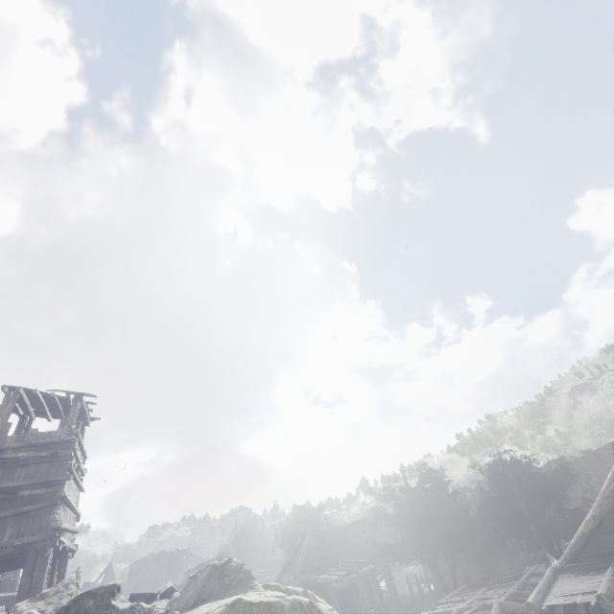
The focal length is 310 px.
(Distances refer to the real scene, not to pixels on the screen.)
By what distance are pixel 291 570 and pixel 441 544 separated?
57.7 ft

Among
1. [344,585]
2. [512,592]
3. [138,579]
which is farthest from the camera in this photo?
[138,579]

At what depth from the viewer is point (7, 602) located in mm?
16922

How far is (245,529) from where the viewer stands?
2349 inches

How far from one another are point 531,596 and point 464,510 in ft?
84.5

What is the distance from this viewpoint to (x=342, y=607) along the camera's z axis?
2547cm

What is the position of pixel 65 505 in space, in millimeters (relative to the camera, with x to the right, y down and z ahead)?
(-9701, 7966, 12344)

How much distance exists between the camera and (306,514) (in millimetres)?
40000

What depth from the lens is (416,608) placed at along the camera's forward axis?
34.1 meters

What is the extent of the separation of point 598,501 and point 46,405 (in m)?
23.0

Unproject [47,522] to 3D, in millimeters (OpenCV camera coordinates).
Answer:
(-9298, 7717, 11000)

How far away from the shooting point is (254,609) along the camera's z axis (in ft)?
14.1

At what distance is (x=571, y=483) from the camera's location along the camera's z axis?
82.9 ft

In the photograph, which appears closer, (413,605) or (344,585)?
(344,585)

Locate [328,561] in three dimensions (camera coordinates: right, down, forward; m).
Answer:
(1.91, 22.56, 27.19)

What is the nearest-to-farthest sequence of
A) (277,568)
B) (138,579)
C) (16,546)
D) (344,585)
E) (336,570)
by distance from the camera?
(16,546)
(344,585)
(336,570)
(277,568)
(138,579)

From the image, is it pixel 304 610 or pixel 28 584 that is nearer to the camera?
pixel 304 610

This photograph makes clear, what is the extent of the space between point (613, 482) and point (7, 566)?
22.0 metres

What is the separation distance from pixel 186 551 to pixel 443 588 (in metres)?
50.1

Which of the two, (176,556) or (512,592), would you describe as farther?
(176,556)

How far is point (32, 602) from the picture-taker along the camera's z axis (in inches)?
319

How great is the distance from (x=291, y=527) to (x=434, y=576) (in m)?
17.6

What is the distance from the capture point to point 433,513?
104 ft
